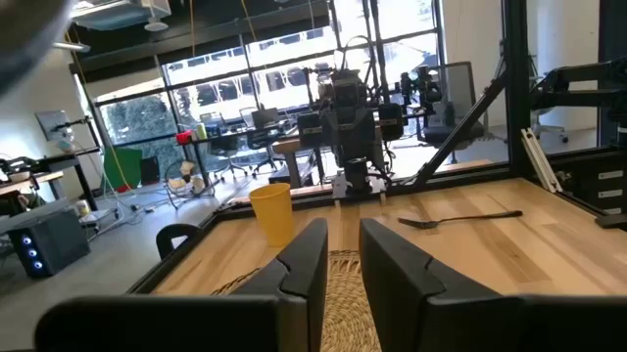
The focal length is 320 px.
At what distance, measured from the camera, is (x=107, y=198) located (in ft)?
15.479

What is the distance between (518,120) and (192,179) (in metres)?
4.594

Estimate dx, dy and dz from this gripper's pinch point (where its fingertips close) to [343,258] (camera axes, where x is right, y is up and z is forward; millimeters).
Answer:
(33, -107, 395)

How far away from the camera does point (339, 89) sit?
574mm

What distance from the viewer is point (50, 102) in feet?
13.674

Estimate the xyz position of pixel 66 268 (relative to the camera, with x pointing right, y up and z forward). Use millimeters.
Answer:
(-2364, -846, 2966)

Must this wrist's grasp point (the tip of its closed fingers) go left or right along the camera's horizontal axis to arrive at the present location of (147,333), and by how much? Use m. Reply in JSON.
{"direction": "left", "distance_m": 0.029}

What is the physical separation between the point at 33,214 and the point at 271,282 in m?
4.177

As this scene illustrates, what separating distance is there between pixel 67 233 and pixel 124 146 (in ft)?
6.445

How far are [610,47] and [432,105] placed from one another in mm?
2022

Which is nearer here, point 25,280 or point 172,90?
point 25,280

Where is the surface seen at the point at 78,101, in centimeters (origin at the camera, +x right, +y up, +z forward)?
(-338.8, 111.5, 448.1)

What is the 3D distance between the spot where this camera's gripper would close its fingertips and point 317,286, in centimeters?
4.0

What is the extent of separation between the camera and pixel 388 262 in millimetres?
75

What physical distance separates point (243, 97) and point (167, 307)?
4703 mm

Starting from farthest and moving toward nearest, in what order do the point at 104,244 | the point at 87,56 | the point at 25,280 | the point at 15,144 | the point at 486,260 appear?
the point at 87,56, the point at 15,144, the point at 104,244, the point at 25,280, the point at 486,260

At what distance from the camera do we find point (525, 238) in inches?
18.45

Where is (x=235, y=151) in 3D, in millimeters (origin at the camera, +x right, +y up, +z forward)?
(-1151, 402, 4539)

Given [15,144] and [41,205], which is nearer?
[41,205]

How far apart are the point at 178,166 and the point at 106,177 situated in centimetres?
104.0

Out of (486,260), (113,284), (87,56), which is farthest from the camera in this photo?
(87,56)

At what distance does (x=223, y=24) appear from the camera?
4273mm

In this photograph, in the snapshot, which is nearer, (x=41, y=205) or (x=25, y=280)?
(x=25, y=280)

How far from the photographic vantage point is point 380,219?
63.6cm

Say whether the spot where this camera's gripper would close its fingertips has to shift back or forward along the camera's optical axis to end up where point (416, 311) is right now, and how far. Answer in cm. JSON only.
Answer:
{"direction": "back", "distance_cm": 4.9}

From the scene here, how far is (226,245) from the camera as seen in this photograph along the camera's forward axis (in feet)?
2.153

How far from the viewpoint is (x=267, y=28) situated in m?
4.259
